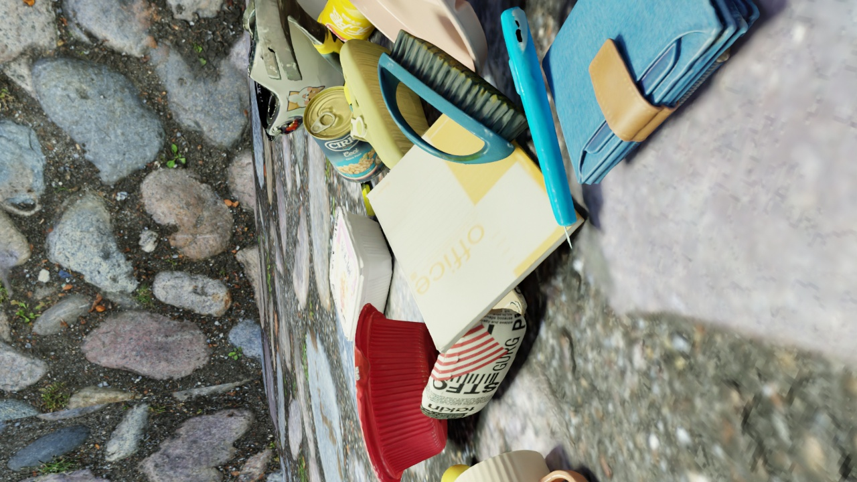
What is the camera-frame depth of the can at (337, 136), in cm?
77.5
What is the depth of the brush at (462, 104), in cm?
49.2
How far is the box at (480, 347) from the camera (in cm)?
54.0
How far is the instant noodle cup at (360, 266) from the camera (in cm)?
89.9
